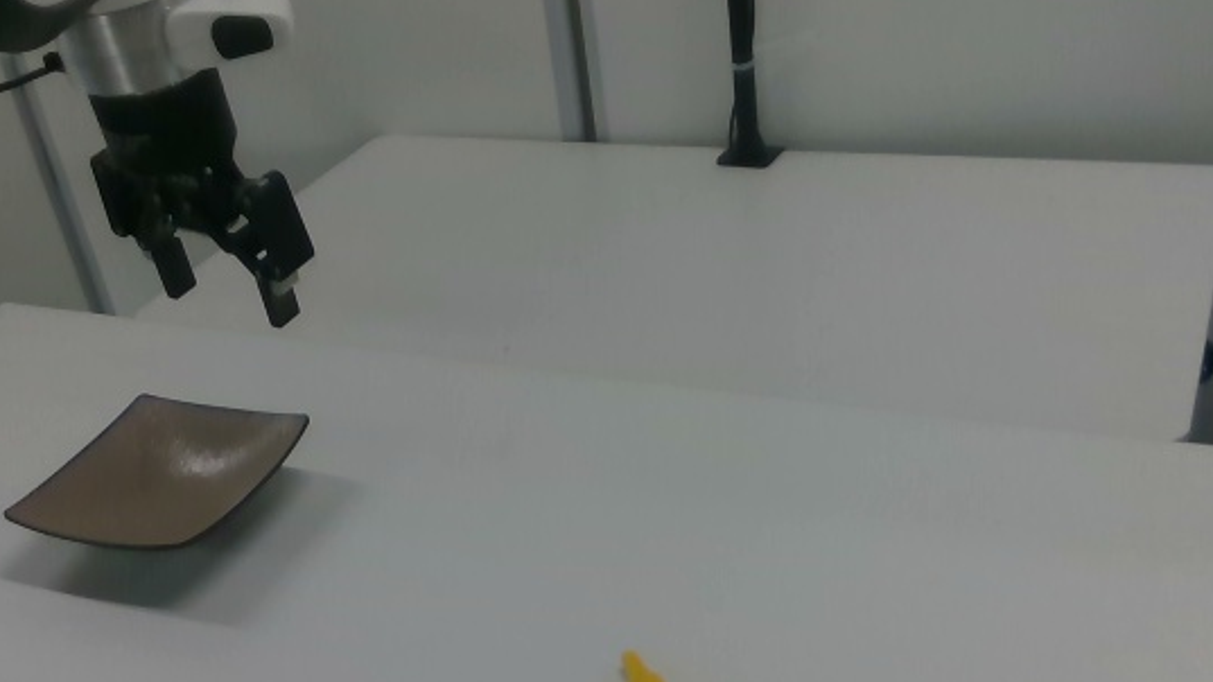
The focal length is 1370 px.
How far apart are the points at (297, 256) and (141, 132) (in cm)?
11.4
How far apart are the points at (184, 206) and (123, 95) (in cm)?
7.8
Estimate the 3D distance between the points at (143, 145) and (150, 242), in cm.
11.0
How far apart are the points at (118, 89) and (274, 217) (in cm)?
11.3
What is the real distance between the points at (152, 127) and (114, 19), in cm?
6.7
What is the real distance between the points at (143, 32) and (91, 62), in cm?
3.5
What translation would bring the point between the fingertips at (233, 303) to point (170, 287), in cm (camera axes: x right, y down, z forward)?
-4.4, -1.1, 0.8
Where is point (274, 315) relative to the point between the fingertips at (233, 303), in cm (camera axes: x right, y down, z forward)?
3.5, 1.1, -3.6
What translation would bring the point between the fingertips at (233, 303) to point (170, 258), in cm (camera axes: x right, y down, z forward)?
-4.2, -3.0, 0.2
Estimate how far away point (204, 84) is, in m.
0.79
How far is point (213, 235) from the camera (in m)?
0.84
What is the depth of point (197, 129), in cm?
79.3
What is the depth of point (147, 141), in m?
0.79
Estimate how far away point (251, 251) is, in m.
0.84
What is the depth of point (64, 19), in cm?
67.7
